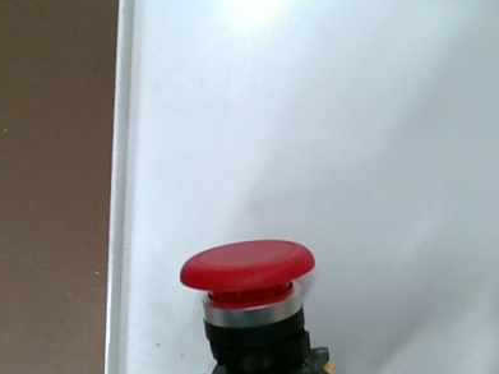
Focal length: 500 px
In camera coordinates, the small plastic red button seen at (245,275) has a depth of 5.4in.
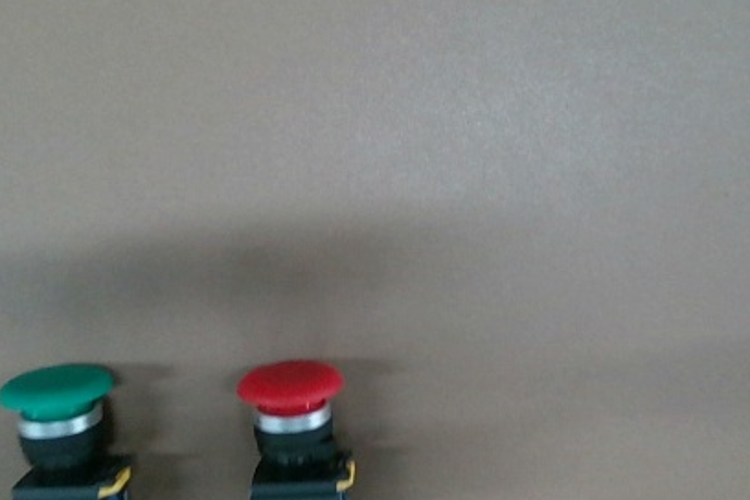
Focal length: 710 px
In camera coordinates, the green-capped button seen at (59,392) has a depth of 10.1in.
